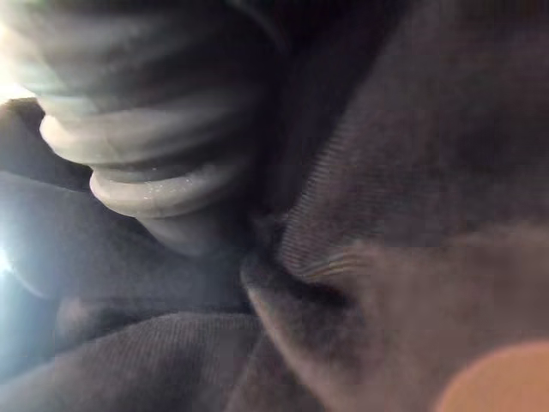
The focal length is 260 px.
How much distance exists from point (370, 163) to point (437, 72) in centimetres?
2.0

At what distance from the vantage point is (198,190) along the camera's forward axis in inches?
2.20

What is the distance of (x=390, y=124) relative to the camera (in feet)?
0.171

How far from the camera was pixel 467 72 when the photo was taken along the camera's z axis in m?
0.046

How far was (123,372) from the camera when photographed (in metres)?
0.056

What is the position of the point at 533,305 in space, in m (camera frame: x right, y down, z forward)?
(0.047, 0.016, 0.044)

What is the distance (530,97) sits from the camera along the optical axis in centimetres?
4.4

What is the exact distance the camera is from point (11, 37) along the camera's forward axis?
0.133 ft

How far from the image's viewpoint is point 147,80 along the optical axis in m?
0.048

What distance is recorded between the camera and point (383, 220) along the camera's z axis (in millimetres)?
56

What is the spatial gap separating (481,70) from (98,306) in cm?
9.7

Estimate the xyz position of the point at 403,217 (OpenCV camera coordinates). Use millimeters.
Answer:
(29, 0, 55)

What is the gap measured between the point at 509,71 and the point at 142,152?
69 mm

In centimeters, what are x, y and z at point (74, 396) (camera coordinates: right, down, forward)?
(-4.0, 3.8, 5.3)

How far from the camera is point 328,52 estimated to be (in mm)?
52

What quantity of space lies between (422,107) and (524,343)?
0.149 ft

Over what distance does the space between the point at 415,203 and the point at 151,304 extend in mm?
66

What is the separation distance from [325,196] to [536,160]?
3.8 centimetres
